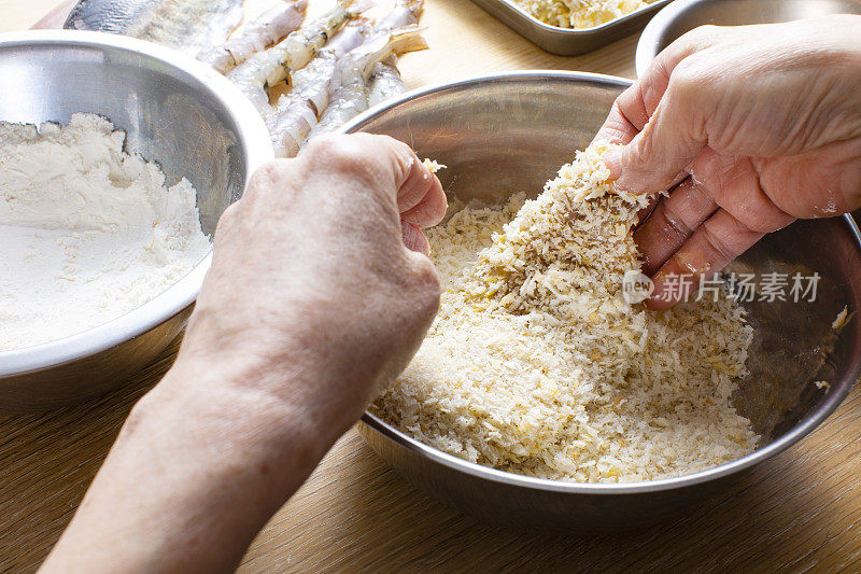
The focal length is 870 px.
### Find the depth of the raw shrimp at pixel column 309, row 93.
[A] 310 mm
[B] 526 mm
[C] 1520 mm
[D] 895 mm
[B] 526 mm

